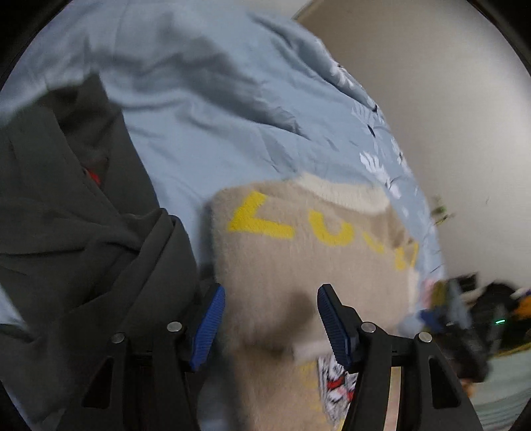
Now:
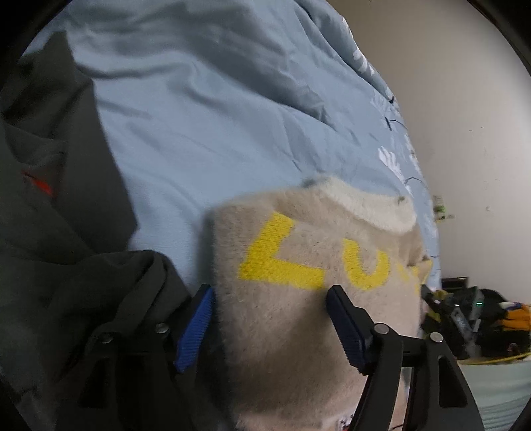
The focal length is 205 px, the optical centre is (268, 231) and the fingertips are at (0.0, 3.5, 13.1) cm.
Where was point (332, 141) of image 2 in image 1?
[303, 146]
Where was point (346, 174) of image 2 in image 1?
[319, 171]
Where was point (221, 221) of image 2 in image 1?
[216, 199]
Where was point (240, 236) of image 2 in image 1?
[229, 206]
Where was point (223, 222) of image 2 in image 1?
[217, 199]
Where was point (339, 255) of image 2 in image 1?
[305, 218]
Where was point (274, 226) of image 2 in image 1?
[253, 198]
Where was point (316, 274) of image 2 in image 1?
[286, 228]
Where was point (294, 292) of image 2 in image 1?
[268, 238]
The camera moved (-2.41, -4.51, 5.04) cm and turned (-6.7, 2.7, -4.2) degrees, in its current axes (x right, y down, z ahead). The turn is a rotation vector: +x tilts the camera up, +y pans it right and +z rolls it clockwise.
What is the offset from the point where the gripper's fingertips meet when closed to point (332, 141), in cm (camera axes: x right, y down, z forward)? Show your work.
In image 1: (303, 146)
Lens distortion: too large to triangulate
Depth by eye ≈ 20.7 cm
Right of the camera ≈ 7.2 cm
Down from the camera ≈ -10.2 cm
Offset = (right, down, depth) − fingertips = (7.2, -10.2, 20.7) − (0.0, 3.5, 13.1) = (7.2, -13.7, 7.6) cm
Is that point where the fingertips would close? no
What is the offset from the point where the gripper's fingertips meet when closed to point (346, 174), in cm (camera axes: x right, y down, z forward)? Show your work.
In image 1: (319, 171)
Lens distortion: too large to triangulate
Depth by eye ≈ 22.0 cm
Right of the camera ≈ 9.1 cm
Down from the camera ≈ -6.6 cm
Offset = (right, down, depth) − fingertips = (9.1, -6.6, 22.0) − (0.0, 3.5, 13.1) = (9.1, -10.1, 8.9) cm
Is that point where the fingertips would close? no
